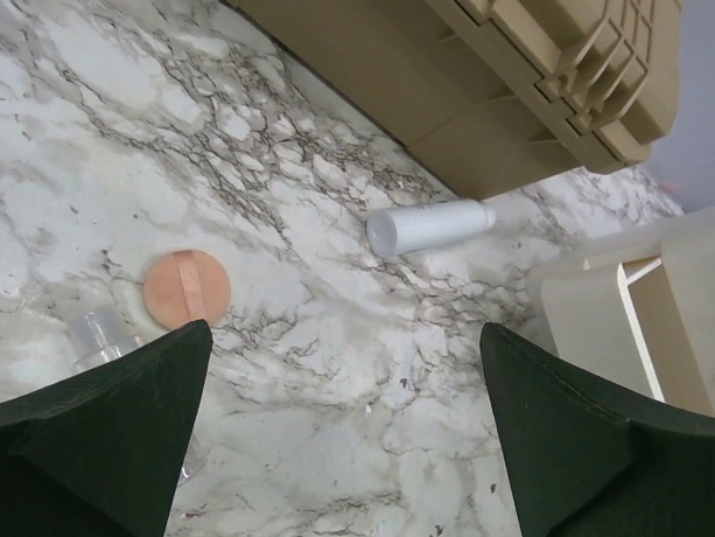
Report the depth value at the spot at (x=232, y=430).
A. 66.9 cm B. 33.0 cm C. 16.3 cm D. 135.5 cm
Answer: B
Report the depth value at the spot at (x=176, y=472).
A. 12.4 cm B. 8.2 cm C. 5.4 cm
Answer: A
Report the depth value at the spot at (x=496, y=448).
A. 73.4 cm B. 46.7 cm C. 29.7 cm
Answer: B
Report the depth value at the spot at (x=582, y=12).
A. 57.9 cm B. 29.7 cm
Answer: B
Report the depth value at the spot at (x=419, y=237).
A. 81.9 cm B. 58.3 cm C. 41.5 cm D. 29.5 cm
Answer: C
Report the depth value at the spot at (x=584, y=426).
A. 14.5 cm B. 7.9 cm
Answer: B
